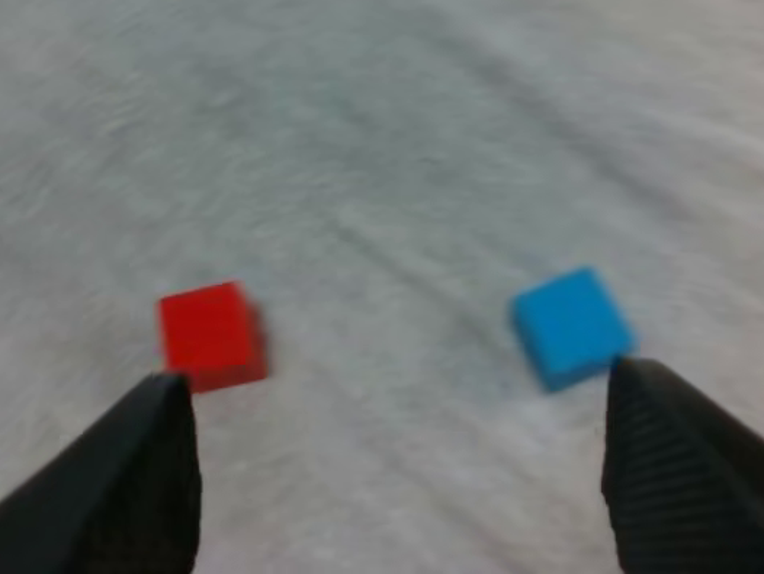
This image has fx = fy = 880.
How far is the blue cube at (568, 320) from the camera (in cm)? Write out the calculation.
Real size ≈ 4.4 cm
Endpoints: (549, 282), (595, 373)
Size in the image = √((595 - 549)² + (373 - 282)²) = 102 px
Depth = focal length × real size / size in the image = 880 × 4.4 / 102 = 38.0 cm
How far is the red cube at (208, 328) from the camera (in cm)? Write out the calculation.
Real size ≈ 4.6 cm
Endpoints: (200, 290), (221, 386)
Size in the image = √((221 - 200)² + (386 - 290)²) = 98 px
Depth = focal length × real size / size in the image = 880 × 4.6 / 98 = 41.3 cm
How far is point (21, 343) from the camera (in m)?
0.444
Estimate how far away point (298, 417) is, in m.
0.417
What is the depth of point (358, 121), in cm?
47.7
